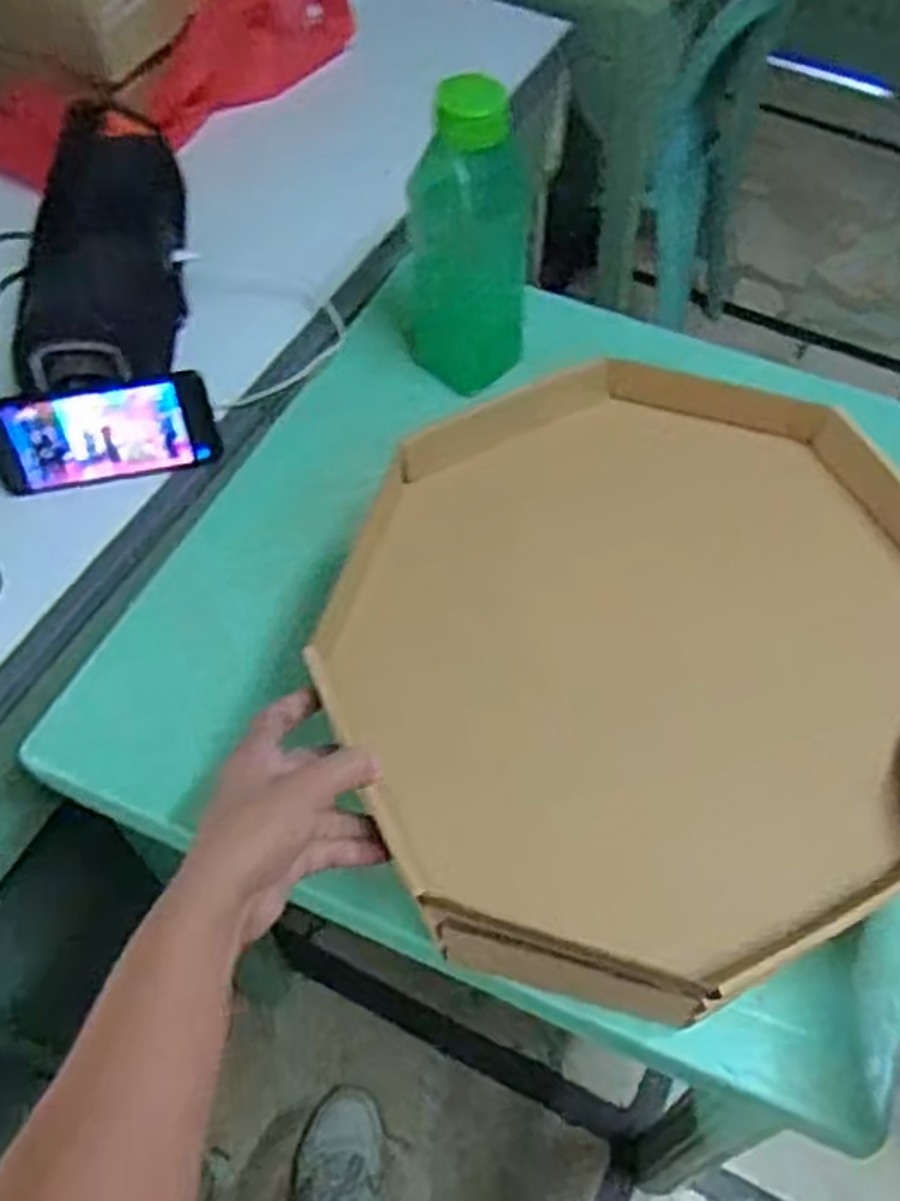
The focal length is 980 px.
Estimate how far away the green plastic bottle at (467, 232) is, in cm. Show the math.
Edges: (471, 71), (466, 395)
Physical size: about 26.2 cm
Apparent size = sqrt((471 - 466)^2 + (395 - 71)^2) = 324 px
Distance = focal length * physical size / apparent size = 980 * 26.2 / 324 = 79.2 cm
